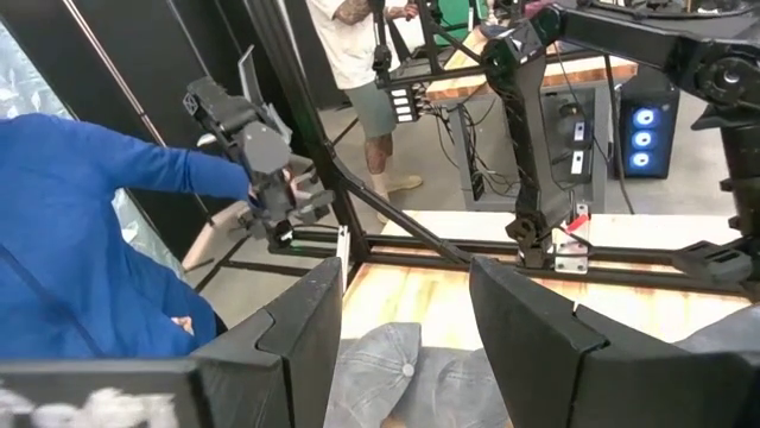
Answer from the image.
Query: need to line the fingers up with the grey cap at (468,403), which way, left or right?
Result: right
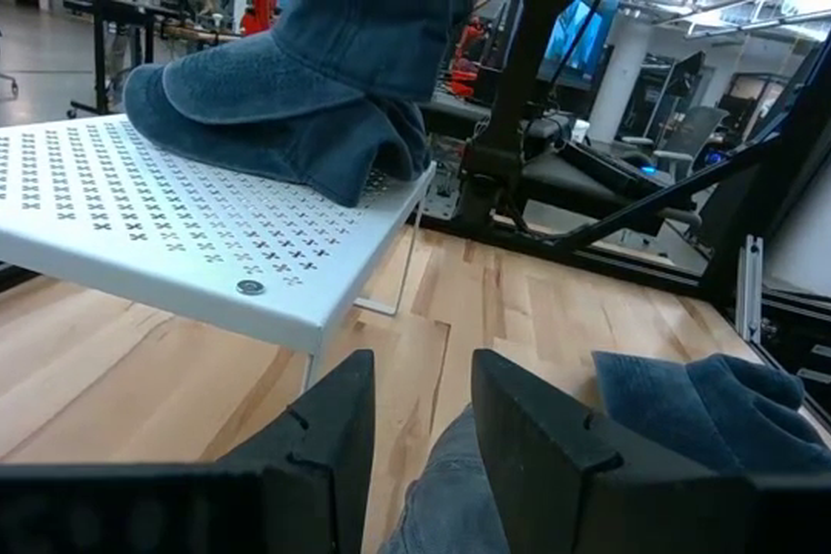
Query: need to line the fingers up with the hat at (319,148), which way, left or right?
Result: left
